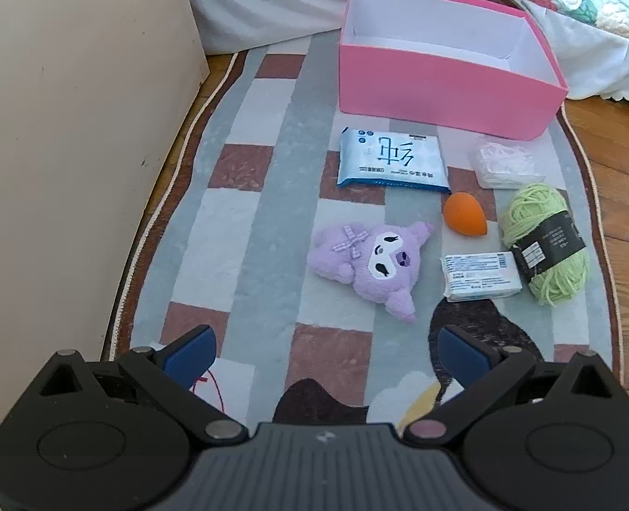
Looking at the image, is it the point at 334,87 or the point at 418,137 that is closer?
the point at 418,137

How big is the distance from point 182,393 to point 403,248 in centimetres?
27.7

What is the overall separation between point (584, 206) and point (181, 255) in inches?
20.56

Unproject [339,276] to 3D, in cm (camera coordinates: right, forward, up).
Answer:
(2.2, 31.5, -1.9)

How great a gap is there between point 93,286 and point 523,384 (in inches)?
13.98

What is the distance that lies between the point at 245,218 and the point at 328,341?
0.159 m

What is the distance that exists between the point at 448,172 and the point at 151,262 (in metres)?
0.360

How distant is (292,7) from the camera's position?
449 millimetres

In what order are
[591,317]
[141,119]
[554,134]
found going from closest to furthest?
[591,317] → [141,119] → [554,134]

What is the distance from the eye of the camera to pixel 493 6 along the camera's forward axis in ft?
1.246

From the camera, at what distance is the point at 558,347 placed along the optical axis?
0.296 meters

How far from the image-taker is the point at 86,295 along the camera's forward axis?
0.284m

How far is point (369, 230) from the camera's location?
0.343 meters

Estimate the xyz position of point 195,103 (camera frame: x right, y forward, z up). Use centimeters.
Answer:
(-17.6, 45.5, 22.3)

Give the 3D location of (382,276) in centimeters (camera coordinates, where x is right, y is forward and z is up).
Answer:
(6.0, 30.5, -1.9)

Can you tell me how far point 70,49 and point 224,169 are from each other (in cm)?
23.4

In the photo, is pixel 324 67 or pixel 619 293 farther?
pixel 324 67

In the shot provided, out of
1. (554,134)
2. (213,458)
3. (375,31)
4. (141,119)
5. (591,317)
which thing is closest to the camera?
(213,458)

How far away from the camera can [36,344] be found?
8.17 inches

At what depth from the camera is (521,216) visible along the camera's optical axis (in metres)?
0.295

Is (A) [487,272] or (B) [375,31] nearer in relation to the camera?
(A) [487,272]

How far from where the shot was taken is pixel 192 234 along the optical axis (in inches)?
14.38

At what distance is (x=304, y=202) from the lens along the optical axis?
14.85 inches
